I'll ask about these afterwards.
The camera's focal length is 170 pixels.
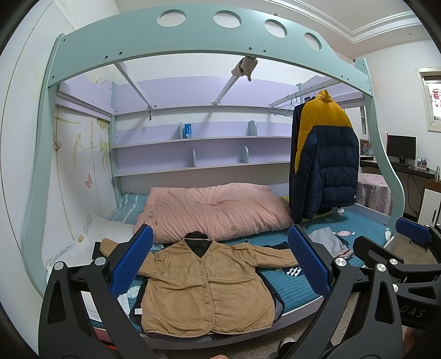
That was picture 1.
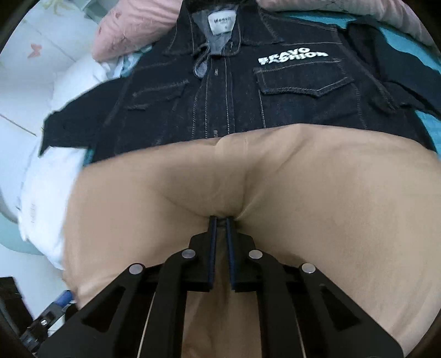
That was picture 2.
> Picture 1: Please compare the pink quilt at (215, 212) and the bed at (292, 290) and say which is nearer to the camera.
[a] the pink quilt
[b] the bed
[b]
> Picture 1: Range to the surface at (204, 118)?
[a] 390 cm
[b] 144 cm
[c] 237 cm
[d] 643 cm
[b]
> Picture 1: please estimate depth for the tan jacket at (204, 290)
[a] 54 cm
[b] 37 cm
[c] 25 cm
[a]
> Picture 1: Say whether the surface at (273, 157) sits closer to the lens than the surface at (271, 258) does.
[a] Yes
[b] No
[b]
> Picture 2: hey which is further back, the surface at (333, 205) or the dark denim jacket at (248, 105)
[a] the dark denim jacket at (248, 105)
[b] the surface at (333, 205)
[a]
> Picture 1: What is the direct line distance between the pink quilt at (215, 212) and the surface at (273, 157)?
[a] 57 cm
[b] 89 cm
[b]
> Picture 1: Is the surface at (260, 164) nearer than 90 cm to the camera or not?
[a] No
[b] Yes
[a]
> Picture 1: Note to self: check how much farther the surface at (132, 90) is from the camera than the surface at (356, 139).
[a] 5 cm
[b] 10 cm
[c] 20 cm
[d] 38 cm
[d]
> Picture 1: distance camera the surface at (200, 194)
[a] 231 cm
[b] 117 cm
[b]
